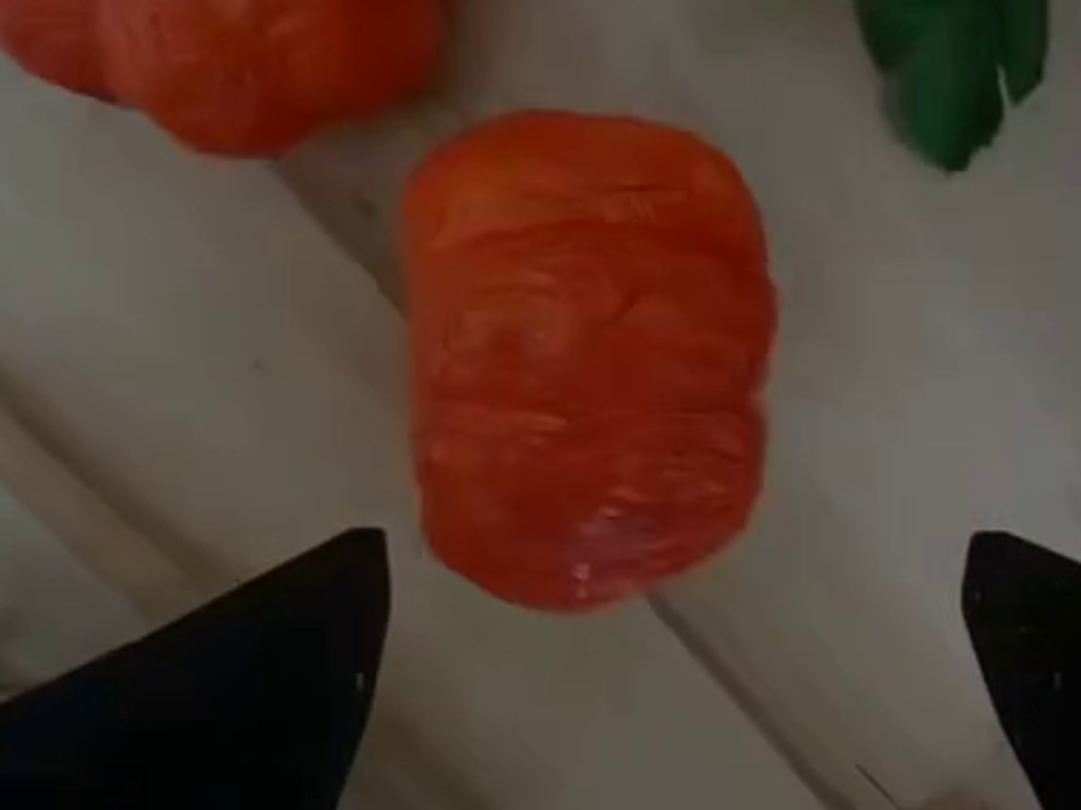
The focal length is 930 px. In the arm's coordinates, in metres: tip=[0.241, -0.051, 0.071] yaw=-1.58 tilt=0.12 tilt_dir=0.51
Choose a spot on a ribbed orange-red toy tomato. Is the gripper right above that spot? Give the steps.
Ribbed orange-red toy tomato: at (583, 352)
Going straight down, the gripper lands at: (692, 524)
Gap right in the image ≈ -0.015 m
Gap up in the image ≈ 0.024 m
Image right, in the arm's axes = (cos(yaw), sin(yaw)) = (cos(-1.58), sin(-1.58)) = (-0.009, -1.000)
Image up, in the arm's axes = (-sin(yaw), cos(yaw)) = (1.000, -0.009)
Move = gap right × image right + gap up × image up = -0.015 × (-0.009, -1.000) + 0.024 × (1.000, -0.009) = (0.024, 0.015) m
Goal = tip + move = (0.241, -0.051) + (0.024, 0.015) = (0.265, -0.036) m
Distance to move = √(0.024² + 0.015²) = 0.028 m
Lined up (within 0.02 m)? 0.028 ≥ 0.02, so no
